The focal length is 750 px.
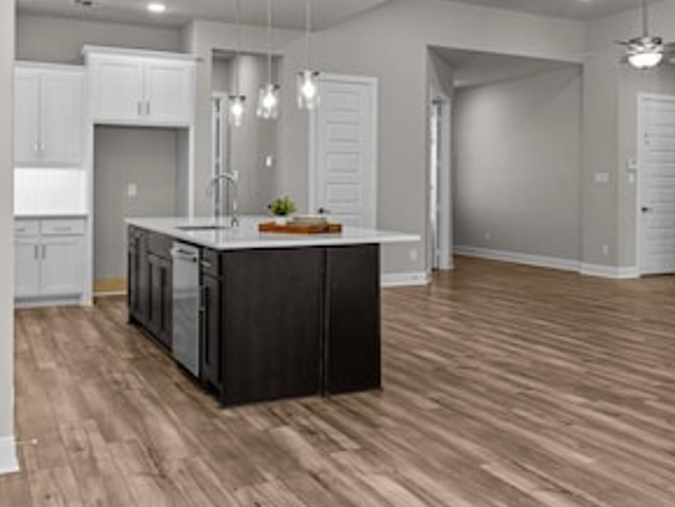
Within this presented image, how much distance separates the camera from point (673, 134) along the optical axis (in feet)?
30.9

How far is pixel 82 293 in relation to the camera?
7362 millimetres

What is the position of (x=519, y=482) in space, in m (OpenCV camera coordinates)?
(0.72, 0.89, 3.01)

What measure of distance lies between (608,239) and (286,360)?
645cm

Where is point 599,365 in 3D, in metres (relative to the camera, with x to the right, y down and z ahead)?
(1.70, 0.72, 4.89)

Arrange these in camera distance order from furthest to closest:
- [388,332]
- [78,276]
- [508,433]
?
[78,276] > [388,332] > [508,433]

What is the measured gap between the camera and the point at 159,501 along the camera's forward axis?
9.34 ft

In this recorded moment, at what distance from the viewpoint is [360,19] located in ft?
27.1

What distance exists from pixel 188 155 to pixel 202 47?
1141 millimetres

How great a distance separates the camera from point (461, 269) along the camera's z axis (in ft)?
33.3

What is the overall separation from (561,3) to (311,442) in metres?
6.85

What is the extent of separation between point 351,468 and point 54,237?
500cm

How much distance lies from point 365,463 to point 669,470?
1247 mm

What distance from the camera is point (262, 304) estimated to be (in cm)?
404

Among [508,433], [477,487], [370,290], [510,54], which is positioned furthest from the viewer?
[510,54]

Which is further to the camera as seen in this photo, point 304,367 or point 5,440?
point 304,367

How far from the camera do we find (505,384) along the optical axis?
4.45 m

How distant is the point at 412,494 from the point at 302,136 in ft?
18.8

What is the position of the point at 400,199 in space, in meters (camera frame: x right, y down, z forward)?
(0.73, -0.63, 8.62)

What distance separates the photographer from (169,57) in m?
7.56

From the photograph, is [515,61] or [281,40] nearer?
[281,40]

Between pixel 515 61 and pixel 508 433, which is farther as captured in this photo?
pixel 515 61

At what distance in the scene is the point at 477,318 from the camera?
6550 mm
